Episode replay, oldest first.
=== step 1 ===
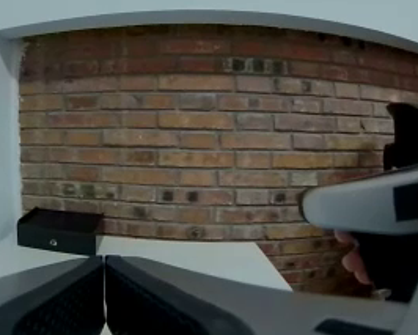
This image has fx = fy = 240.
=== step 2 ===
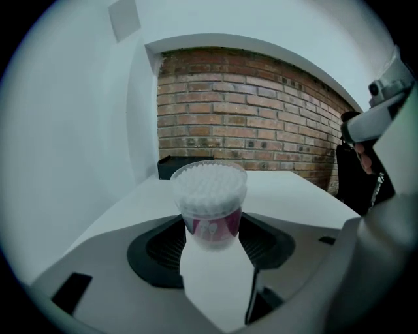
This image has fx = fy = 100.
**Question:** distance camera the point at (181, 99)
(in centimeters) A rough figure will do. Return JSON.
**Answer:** {"answer_cm": 44}

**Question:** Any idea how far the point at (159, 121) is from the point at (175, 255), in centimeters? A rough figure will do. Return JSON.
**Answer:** {"answer_cm": 57}

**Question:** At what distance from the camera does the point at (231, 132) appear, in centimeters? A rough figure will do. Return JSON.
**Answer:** {"answer_cm": 49}

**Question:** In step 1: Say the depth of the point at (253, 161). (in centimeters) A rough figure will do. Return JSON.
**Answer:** {"answer_cm": 80}

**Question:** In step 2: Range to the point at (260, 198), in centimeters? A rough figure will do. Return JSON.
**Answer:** {"answer_cm": 29}

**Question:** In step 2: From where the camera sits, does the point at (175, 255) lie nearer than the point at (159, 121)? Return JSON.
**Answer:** {"answer": true}

